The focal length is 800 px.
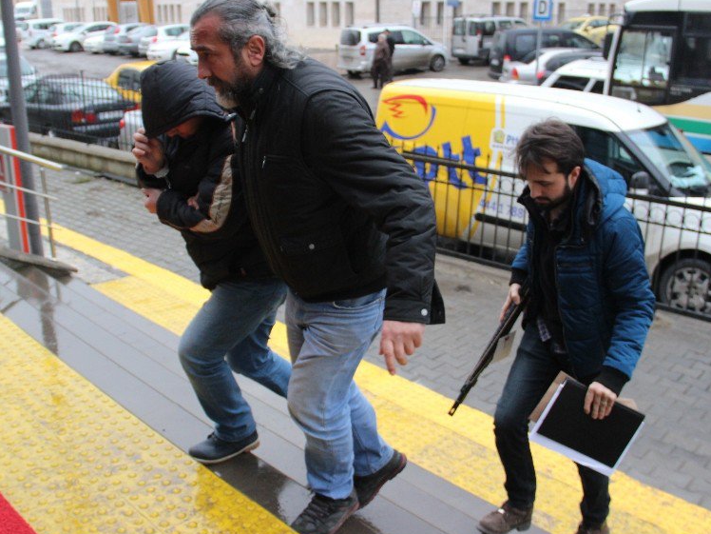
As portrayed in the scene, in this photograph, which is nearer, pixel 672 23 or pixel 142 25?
pixel 672 23

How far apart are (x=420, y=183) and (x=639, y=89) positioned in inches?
450

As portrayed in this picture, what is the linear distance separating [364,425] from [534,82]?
784 inches

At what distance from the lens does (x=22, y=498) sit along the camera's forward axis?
306cm

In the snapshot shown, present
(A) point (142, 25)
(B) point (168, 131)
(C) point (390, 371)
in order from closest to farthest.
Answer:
1. (C) point (390, 371)
2. (B) point (168, 131)
3. (A) point (142, 25)

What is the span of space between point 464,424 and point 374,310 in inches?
81.3

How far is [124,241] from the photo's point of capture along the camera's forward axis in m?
8.29

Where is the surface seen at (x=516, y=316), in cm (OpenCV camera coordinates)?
(63, 19, 313)

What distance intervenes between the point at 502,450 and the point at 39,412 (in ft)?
7.05

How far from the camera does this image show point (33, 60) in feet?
135

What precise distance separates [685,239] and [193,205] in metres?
5.30

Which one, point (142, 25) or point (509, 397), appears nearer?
point (509, 397)

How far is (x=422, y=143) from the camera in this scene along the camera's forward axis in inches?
331

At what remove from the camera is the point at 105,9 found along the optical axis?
68.2m

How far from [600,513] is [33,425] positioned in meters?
2.47

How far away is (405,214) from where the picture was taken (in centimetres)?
233

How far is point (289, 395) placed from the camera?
273 cm

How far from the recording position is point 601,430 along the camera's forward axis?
281 centimetres

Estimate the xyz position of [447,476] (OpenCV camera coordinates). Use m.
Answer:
(0.44, 1.00, 3.82)

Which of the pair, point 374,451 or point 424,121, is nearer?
point 374,451

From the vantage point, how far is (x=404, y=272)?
2332 mm

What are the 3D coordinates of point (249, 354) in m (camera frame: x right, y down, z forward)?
(-0.44, 0.36, 3.26)

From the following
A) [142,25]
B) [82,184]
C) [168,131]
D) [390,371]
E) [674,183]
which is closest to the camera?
[390,371]
